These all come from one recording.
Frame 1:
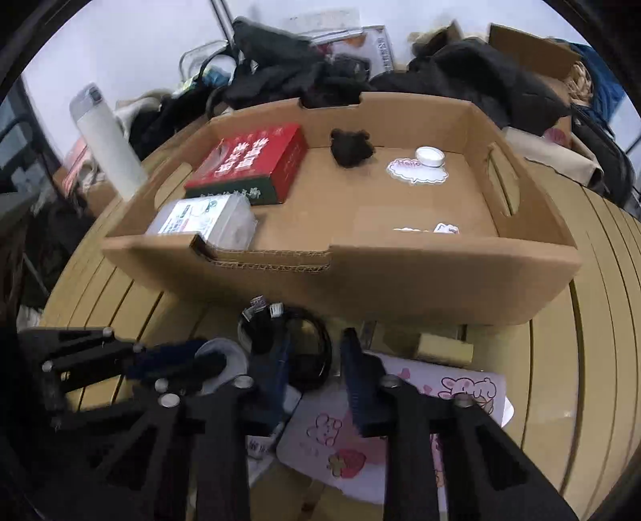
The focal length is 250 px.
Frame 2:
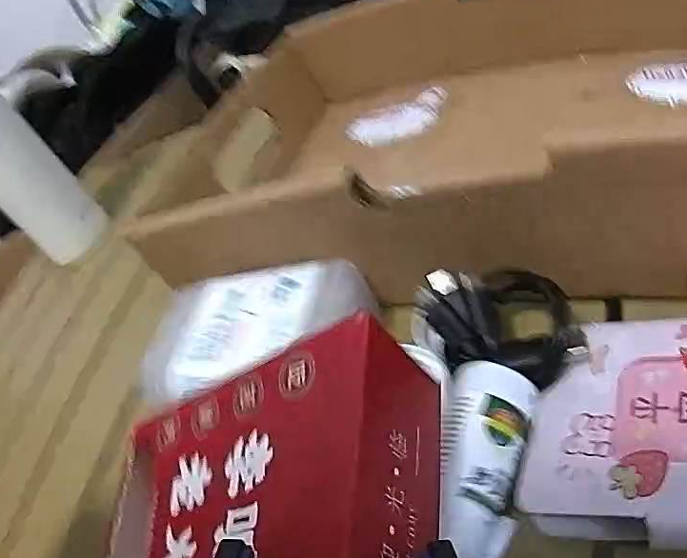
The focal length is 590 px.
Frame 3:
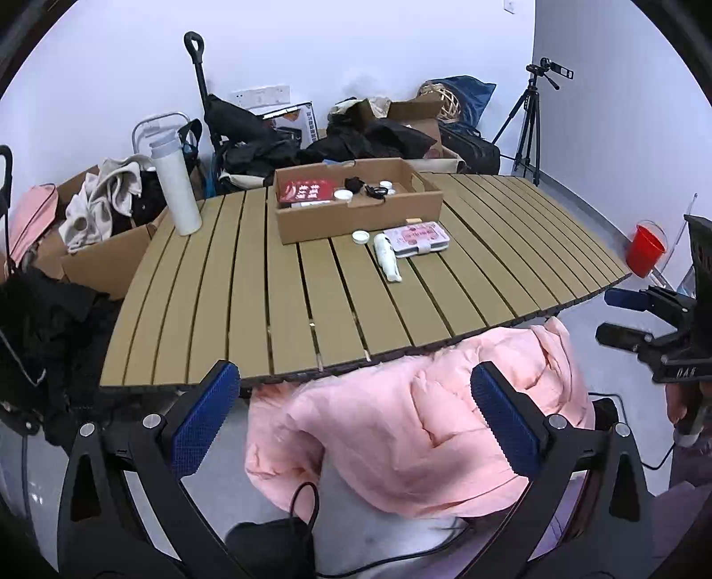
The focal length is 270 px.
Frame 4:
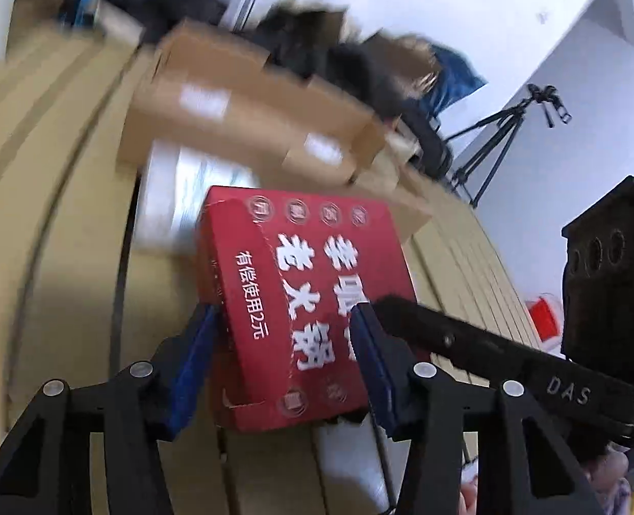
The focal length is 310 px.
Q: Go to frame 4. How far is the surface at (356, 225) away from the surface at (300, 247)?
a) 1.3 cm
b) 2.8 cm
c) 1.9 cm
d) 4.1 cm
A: d)
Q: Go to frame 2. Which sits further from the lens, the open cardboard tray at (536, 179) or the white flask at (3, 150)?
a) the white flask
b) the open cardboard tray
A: a)
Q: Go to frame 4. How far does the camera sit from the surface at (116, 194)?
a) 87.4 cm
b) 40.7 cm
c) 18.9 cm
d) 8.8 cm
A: c)
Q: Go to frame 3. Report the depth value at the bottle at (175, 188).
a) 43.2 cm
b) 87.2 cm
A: a)
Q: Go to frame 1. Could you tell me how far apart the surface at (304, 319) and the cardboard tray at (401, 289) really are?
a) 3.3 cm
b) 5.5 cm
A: b)
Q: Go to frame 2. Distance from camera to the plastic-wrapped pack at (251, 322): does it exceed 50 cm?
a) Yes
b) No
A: b)
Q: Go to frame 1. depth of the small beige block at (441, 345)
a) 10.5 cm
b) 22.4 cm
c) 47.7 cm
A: a)
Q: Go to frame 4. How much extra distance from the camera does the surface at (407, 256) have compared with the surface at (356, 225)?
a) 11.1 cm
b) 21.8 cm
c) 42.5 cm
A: b)
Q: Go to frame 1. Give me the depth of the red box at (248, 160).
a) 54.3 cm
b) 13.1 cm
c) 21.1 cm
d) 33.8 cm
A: c)
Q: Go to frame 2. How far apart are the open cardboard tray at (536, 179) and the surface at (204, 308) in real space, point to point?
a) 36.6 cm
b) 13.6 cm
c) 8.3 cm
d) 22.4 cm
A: b)
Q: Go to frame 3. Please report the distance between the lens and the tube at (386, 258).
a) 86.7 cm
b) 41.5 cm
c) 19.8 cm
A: b)
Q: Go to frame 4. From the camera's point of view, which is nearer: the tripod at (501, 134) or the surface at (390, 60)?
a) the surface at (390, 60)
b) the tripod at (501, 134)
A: a)
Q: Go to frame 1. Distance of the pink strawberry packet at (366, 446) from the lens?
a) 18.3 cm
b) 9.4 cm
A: b)
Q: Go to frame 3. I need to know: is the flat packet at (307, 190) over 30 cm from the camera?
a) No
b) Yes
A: b)
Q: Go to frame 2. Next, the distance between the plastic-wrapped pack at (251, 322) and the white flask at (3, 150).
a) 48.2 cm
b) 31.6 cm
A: b)
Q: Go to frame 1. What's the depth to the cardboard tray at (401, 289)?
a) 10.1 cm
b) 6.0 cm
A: a)
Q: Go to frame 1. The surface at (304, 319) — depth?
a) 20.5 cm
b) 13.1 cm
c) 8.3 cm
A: b)
